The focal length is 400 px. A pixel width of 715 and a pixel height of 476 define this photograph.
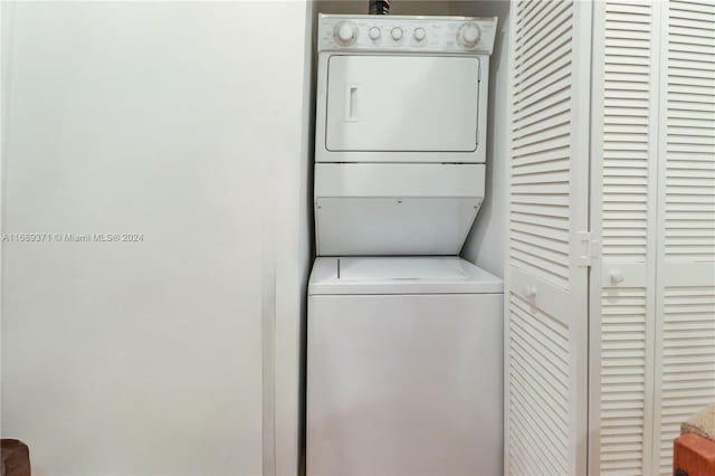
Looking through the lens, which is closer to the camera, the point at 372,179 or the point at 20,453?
the point at 20,453

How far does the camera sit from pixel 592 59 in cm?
101

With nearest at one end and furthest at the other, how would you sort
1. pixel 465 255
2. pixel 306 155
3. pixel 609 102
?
pixel 609 102 → pixel 306 155 → pixel 465 255

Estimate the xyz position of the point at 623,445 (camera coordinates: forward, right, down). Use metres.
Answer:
(1.03, 0.68, 0.53)

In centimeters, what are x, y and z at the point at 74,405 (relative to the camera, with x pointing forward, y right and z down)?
(133, -93, 55)

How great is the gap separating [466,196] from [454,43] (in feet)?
2.10

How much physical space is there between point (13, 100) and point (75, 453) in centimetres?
116

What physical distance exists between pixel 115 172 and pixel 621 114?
4.83 feet

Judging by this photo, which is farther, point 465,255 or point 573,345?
point 465,255

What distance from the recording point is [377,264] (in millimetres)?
1863

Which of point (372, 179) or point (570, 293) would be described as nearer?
point (570, 293)

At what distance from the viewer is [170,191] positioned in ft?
4.34

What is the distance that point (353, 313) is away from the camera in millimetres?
1493

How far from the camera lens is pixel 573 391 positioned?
1058 millimetres

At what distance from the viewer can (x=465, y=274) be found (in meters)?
1.66

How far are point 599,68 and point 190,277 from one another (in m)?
1.32

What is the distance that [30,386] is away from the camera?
1.32 meters

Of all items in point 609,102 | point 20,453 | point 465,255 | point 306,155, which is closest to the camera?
point 609,102

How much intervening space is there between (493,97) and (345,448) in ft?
5.20

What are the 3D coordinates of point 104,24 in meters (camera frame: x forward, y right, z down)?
(1.28, -0.80, -0.68)

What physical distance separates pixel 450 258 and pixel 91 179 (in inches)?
60.9

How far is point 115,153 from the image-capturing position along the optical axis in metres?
1.30

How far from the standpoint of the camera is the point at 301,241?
1.52m
